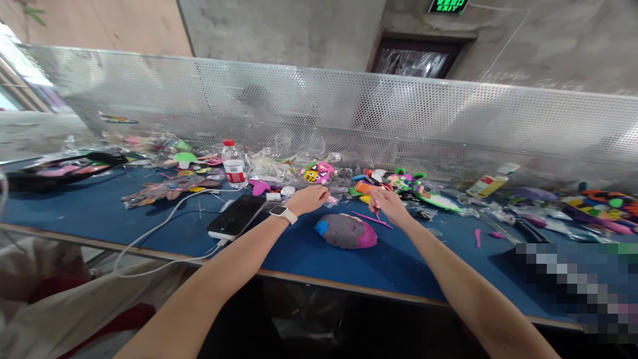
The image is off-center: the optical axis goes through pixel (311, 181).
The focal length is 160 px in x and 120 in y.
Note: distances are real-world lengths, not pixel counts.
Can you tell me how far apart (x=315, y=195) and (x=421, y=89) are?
60.9 centimetres

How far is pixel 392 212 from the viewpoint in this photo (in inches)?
15.76

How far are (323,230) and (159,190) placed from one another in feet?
1.817

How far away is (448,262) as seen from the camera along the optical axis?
1.043 ft

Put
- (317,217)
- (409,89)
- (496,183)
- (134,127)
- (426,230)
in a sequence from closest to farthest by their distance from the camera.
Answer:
(426,230), (317,217), (409,89), (496,183), (134,127)

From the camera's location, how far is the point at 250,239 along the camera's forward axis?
0.334 meters

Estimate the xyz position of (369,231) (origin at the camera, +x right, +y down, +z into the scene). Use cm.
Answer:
(14.9, 16.9, 40.2)

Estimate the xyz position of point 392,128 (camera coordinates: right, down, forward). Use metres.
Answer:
(0.334, -0.285, 0.651)

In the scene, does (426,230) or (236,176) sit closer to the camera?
(426,230)

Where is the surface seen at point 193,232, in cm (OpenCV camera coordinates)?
(-29.8, 17.1, 39.7)

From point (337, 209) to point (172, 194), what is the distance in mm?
534

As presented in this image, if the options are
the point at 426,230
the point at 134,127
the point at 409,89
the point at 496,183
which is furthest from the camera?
the point at 134,127

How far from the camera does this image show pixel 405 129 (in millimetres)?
643

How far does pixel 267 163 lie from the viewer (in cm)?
62.8

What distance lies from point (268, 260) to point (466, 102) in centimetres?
89.2

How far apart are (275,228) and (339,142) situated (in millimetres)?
593

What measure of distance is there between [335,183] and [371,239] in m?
0.329

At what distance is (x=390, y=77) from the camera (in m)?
0.532

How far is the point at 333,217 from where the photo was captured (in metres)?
0.416

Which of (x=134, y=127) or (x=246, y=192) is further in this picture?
(x=134, y=127)

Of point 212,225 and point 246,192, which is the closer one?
point 212,225

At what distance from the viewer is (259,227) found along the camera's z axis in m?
0.354

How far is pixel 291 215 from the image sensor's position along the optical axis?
1.265ft
